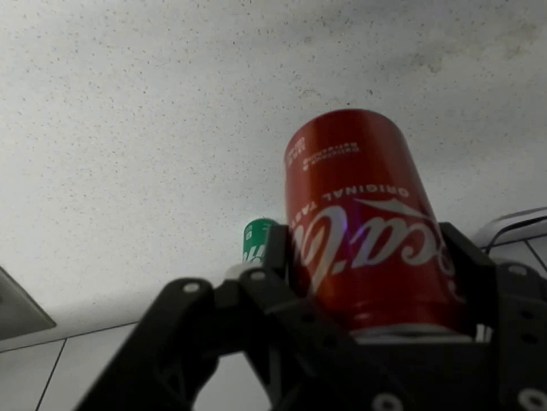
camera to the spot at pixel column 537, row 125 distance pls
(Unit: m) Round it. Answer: I'd estimate 0.53 m.
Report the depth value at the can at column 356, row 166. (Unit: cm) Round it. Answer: About 15 cm.
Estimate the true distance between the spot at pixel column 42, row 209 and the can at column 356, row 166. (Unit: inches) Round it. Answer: It's about 22 in.
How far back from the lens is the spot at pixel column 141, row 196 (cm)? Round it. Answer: That's 58 cm.
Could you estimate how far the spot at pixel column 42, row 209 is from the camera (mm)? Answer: It's 587 mm away.
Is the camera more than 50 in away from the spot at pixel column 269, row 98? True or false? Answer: false
